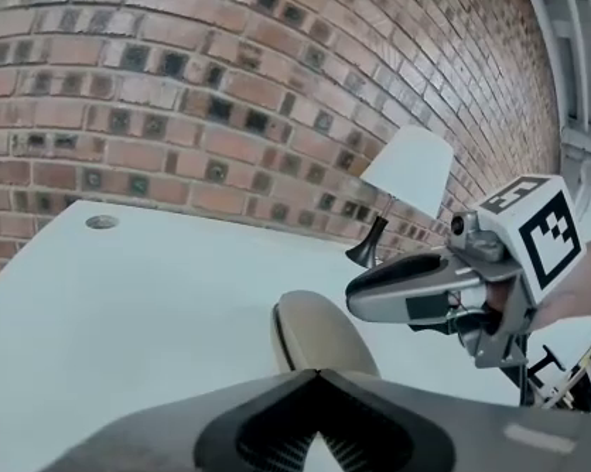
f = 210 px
Give the depth of the spot at pixel (481,226) relative to the camera. [inches] No need to be exact. Just the number. 6
Give the depth of the spot at pixel (284,216) relative to the camera. [inches] No need to be exact. Just the number. 21
Give the depth of the spot at pixel (371,119) relative to the camera. [inches] No need to be exact. Just the number. 20
Give the depth of the spot at pixel (250,123) relative to the camera. [inches] No need to be exact. Just the number. 17
Give the depth of the spot at pixel (427,245) relative to the camera. [inches] No need to be exact. Just the number. 33
